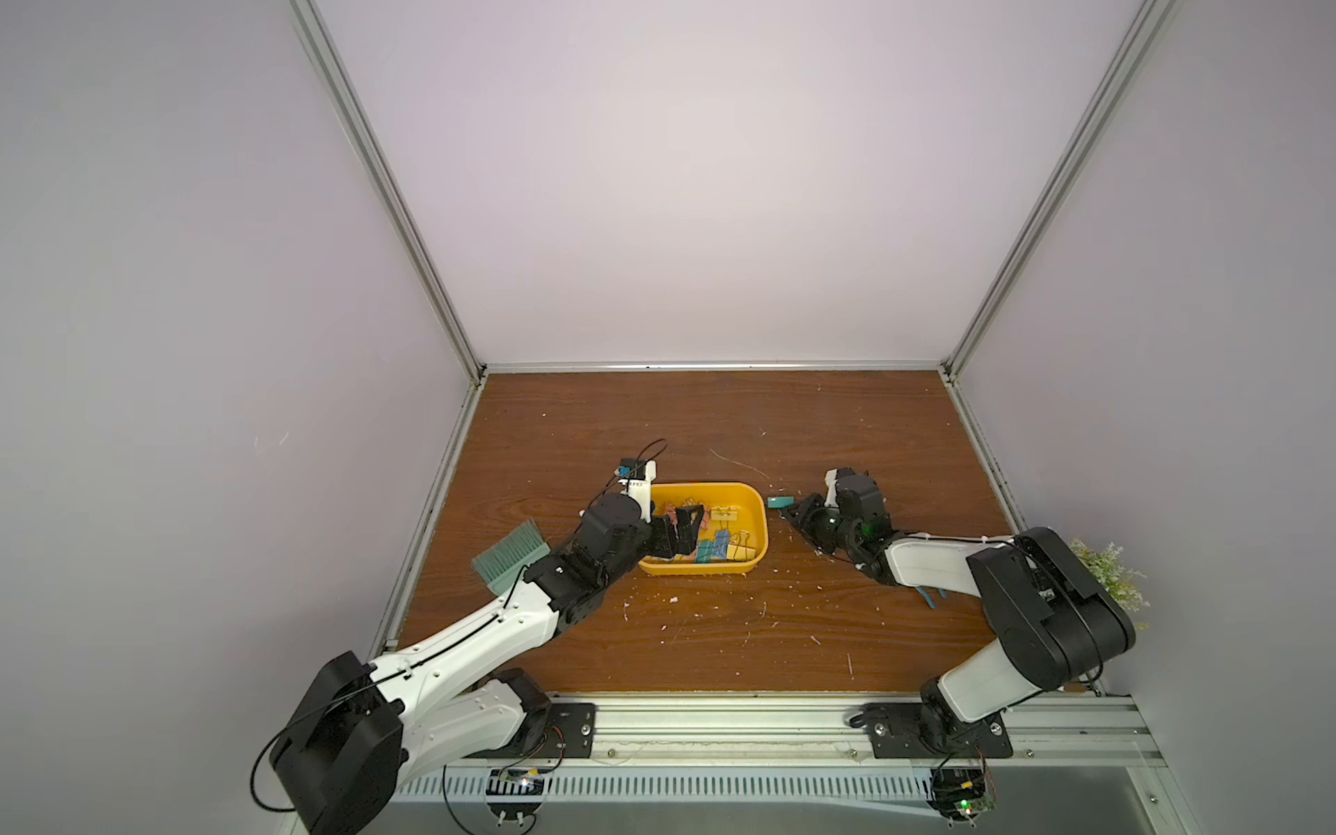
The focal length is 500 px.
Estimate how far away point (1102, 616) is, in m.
0.460
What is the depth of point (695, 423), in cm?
113.3
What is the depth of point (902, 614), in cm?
85.7
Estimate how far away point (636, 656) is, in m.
0.819
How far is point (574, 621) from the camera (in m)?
0.588
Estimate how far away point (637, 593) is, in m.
0.887
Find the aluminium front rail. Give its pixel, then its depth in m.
(1128, 734), 0.751 m
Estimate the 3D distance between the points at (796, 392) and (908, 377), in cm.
28.1
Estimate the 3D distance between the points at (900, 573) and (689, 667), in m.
0.368
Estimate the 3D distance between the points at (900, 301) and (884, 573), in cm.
65.8
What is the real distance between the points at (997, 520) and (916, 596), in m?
0.262
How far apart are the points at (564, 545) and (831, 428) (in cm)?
68.3
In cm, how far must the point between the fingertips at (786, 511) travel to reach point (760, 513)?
6.5
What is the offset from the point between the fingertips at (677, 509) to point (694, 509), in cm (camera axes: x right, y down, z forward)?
2.6, -1.1, -6.2
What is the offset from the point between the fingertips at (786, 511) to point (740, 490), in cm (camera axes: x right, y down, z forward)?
-8.9, -4.2, -0.9
